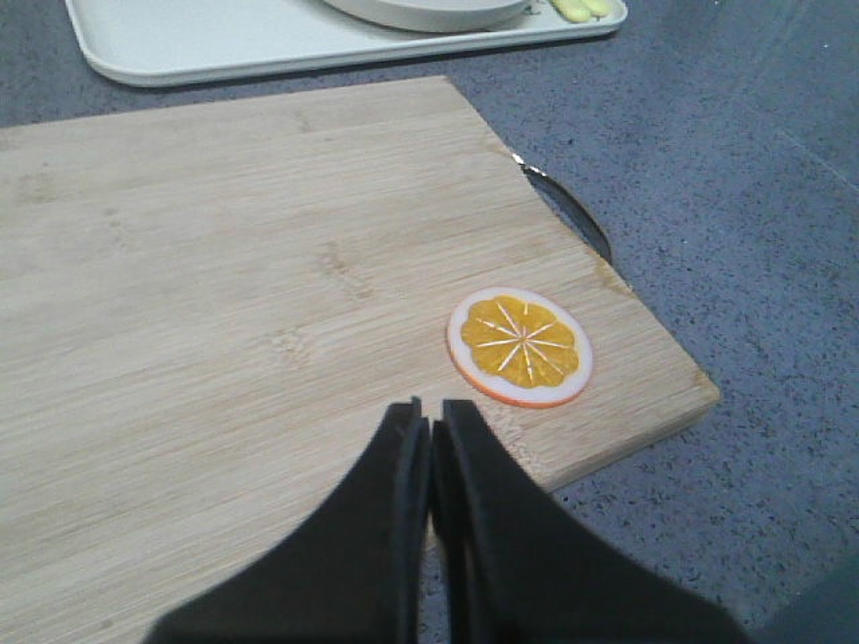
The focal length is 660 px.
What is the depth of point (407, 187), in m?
0.32
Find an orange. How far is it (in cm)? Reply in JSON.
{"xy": [514, 342], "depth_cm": 25.8}
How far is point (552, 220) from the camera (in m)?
0.32
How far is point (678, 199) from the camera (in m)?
0.37
